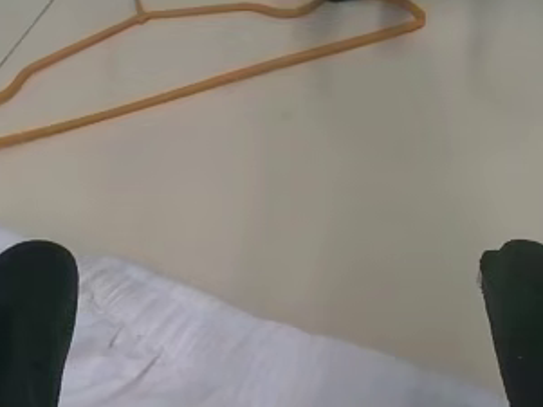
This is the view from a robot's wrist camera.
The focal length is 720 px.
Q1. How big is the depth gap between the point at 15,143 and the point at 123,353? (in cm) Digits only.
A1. 11.5

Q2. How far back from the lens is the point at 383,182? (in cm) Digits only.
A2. 27.2

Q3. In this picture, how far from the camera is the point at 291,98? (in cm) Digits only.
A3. 32.0

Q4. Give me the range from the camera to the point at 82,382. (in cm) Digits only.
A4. 22.2

